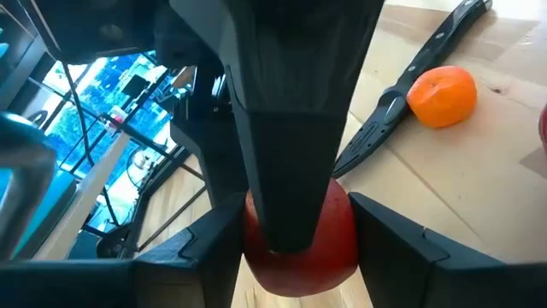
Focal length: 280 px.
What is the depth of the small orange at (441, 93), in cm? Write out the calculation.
True size ≈ 4.0 cm
Edge pixels: (433, 69), (451, 124)
Apparent size = √((451 − 433)² + (124 − 69)²) = 58 px
Distance = focal length × true size ÷ apparent size = 280 × 4.0 ÷ 58 = 19.3 cm
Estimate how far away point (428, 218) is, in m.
0.170
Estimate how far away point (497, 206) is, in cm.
14.8
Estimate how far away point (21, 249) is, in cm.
25.8
